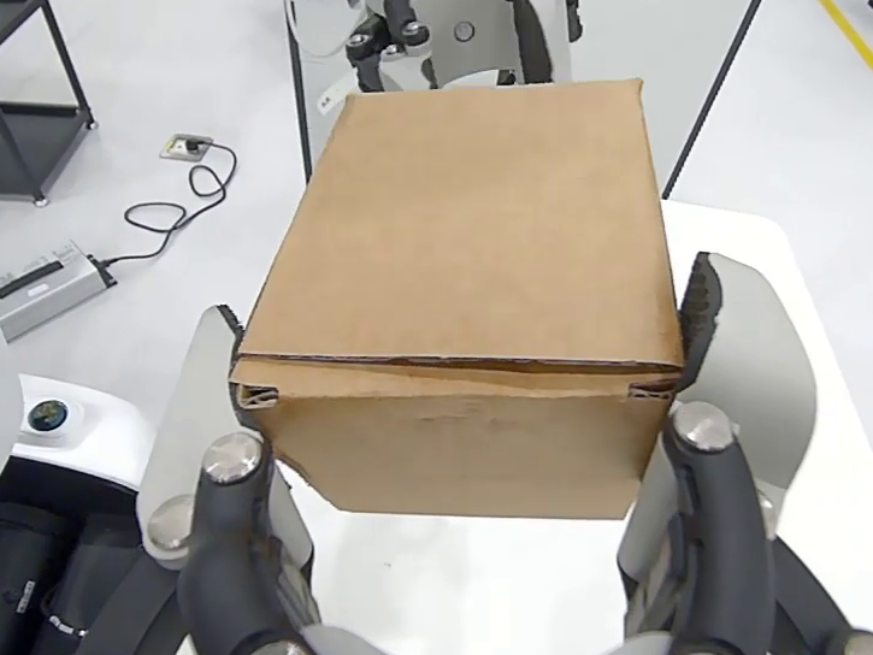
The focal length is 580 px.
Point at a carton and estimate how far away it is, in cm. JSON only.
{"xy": [467, 252], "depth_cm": 11.4}
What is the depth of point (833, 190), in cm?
197.9
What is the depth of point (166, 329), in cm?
125.7
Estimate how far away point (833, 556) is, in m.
0.49
